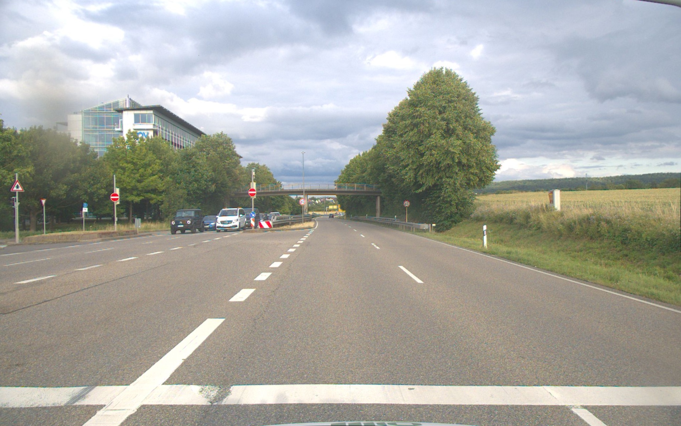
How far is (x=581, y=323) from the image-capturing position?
8.03 metres

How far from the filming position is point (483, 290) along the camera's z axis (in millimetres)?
11548

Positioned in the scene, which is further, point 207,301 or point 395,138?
point 395,138

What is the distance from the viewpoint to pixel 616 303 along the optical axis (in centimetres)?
990

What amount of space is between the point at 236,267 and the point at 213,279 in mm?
3058

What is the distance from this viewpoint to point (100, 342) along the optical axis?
21.8ft

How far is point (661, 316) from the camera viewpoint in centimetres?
864

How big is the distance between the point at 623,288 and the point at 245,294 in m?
7.81

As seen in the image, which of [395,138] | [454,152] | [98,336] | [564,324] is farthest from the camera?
[395,138]

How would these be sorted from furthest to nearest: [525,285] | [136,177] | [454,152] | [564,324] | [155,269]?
1. [136,177]
2. [454,152]
3. [155,269]
4. [525,285]
5. [564,324]

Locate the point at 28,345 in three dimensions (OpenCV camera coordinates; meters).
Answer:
(-3.68, 1.50, 6.65)

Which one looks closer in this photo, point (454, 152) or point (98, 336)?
point (98, 336)

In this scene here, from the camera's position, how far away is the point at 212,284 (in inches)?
481

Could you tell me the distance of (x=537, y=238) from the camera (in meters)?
28.6

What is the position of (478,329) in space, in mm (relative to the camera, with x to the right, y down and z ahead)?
(1748, 1514, 7567)

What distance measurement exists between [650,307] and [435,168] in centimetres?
3783

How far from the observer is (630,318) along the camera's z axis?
8.48 meters

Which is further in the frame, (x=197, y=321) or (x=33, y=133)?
(x=33, y=133)

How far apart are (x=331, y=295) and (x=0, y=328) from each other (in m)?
5.21

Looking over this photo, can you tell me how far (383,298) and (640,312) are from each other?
13.6ft

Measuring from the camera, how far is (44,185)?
2149 inches

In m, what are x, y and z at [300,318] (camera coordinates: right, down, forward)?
(-0.64, 1.48, 8.16)

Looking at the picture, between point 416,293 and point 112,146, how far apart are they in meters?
73.4
